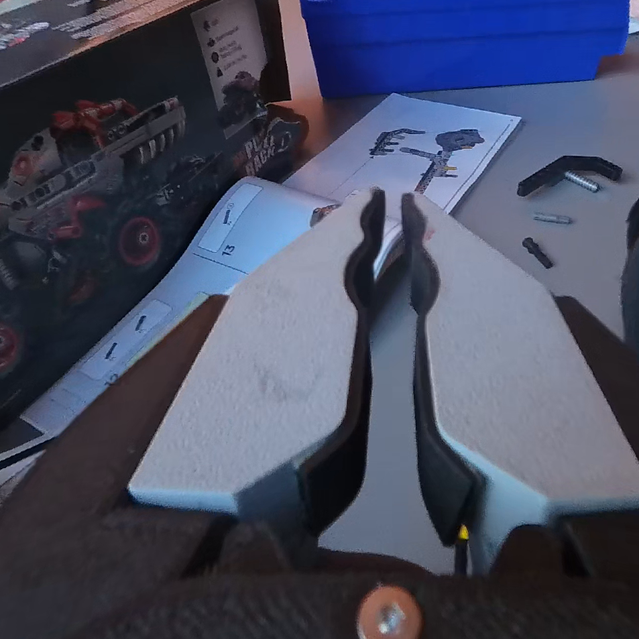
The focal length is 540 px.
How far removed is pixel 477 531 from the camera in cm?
7.6

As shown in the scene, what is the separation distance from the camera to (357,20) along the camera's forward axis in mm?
428

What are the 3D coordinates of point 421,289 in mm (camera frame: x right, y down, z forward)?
(21, -7, 103)

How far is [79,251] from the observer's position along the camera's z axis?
28.6 centimetres

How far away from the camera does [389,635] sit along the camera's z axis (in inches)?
2.28

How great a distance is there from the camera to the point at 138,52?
0.270m

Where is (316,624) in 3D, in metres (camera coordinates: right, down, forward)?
(0.001, 0.027, 0.055)

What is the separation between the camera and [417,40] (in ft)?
1.439

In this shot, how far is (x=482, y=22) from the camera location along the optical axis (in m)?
0.421

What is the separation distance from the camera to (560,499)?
0.210 feet

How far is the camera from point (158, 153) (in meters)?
0.302
